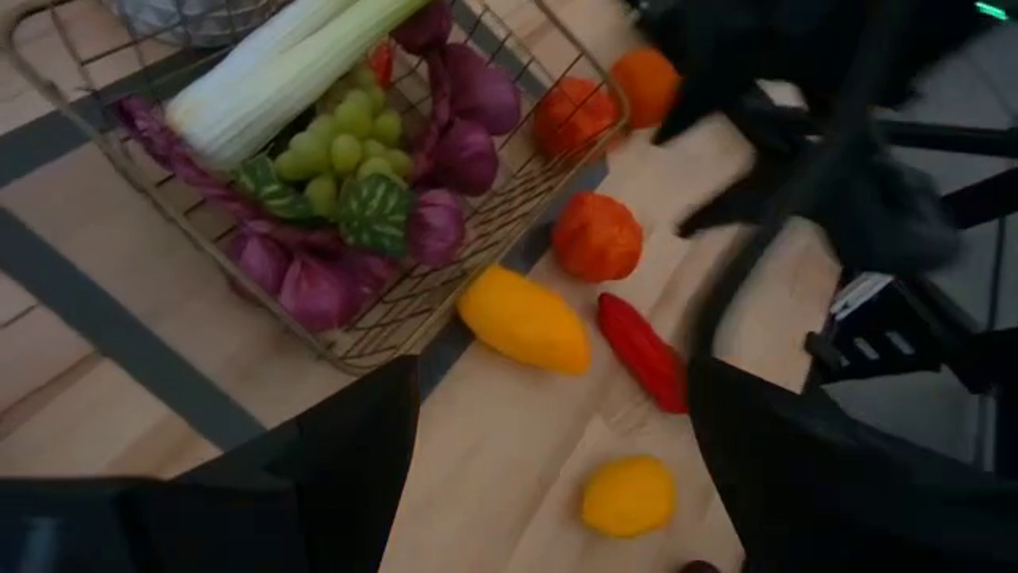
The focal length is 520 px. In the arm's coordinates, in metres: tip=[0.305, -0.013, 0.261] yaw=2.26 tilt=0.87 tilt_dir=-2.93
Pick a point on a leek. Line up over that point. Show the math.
Leek: pixel (228, 126)
Where the gripper would land: (328, 466)
Error right in the image ≈ -0.092 m
Error up in the image ≈ 0.171 m
Image right, in the arm's axes = (cos(yaw), sin(yaw)) = (cos(2.26), sin(2.26)) = (-0.636, 0.772)
Image up, in the arm's axes = (-sin(yaw), cos(yaw)) = (-0.772, -0.636)
Move = error right × image right + error up × image up = -0.092 × (-0.636, 0.772) + 0.171 × (-0.772, -0.636) = (-0.074, -0.180) m
Target = tip + move = (0.305, -0.013) + (-0.074, -0.180) = (0.231, -0.193) m
Distance to move = √((-0.074)² + (-0.180)²) = 0.195 m
Lined up before the move (within 0.02 m)? 0.195 ≥ 0.02, so no
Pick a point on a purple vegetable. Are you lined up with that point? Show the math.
Purple vegetable: pixel (436, 225)
Where the gripper would land: (328, 466)
Error right in the image ≈ 0.031 m
Error up in the image ≈ 0.139 m
Image right, in the arm's axes = (cos(yaw), sin(yaw)) = (cos(2.26), sin(2.26)) = (-0.636, 0.772)
Image up, in the arm's axes = (-sin(yaw), cos(yaw)) = (-0.772, -0.636)
Move = error right × image right + error up × image up = 0.031 × (-0.636, 0.772) + 0.139 × (-0.772, -0.636) = (-0.127, -0.064) m
Target = tip + move = (0.305, -0.013) + (-0.127, -0.064) = (0.178, -0.077) m
Distance to move = √((-0.127)² + (-0.064)²) = 0.142 m
Lined up (within 0.02 m)? 0.142 ≥ 0.02, so no
